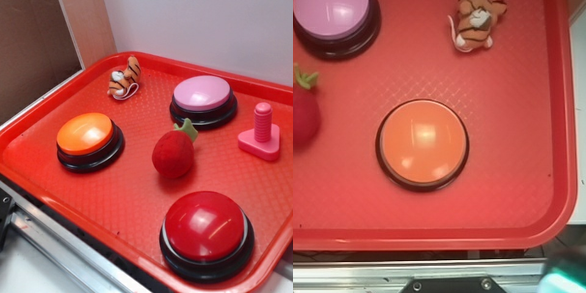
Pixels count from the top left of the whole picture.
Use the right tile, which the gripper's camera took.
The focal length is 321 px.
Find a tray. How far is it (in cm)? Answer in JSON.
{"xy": [537, 95], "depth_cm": 31.9}
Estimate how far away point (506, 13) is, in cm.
32.2
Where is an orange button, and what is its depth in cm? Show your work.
Position in the image: (422, 143)
Endpoints: (377, 145), (467, 145)
Apparent size = 467 - 377 = 90 px
Real size ≈ 7.9 cm
Distance = focal length · real size / apparent size = 321 · 7.9 / 90 = 28.2 cm
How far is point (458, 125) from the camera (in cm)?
27.9
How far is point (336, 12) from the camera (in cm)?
28.1
